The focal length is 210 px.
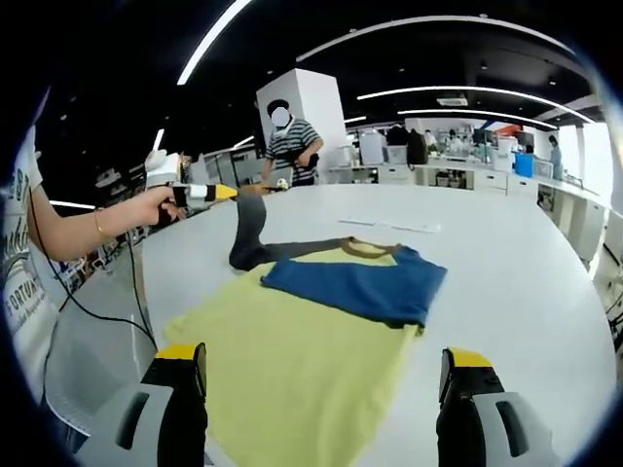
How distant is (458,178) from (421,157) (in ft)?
7.943

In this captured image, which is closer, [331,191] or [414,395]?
[414,395]

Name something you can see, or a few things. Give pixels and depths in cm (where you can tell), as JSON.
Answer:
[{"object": "white tabletop", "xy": [507, 281]}, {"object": "yellow-and-blue garment", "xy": [321, 341], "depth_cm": 24.1}]

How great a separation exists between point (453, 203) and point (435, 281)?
0.502 metres

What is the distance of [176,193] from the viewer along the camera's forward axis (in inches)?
11.29

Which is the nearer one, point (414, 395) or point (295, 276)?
point (414, 395)

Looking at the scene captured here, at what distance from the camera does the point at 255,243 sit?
46.7 centimetres

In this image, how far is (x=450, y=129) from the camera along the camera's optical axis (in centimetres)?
392.1

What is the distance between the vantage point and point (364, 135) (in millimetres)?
2234

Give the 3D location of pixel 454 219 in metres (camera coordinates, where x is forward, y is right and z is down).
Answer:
(0.508, 0.392, -0.095)

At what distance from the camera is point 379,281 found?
1.048 feet

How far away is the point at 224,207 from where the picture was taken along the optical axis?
1.389 metres

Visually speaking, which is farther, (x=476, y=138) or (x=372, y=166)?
(x=476, y=138)

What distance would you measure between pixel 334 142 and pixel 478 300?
10.863 feet

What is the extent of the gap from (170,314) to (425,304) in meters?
0.466

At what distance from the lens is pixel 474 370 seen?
0.204 feet

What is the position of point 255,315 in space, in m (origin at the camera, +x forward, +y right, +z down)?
(0.304, -0.101, 0.100)

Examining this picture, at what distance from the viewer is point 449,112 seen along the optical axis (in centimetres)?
384.7
